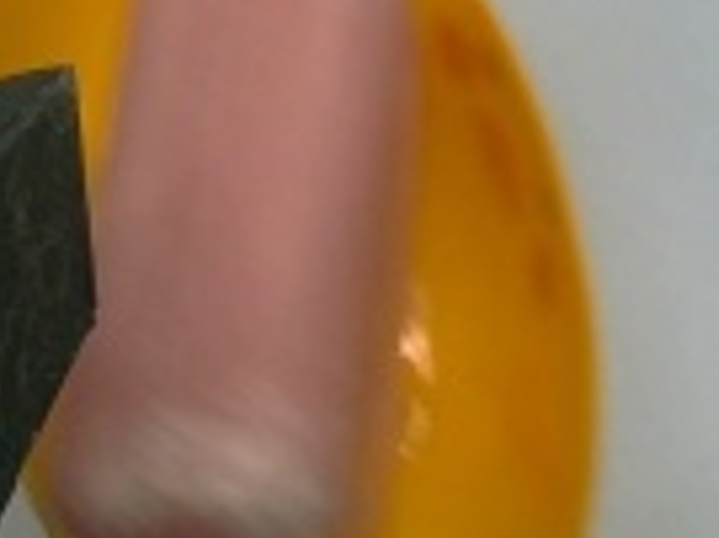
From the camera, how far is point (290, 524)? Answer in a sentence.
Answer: It's 5.3in away.
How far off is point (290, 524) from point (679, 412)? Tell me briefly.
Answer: 3.3in
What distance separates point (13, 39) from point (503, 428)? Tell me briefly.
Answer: roughly 3.2in
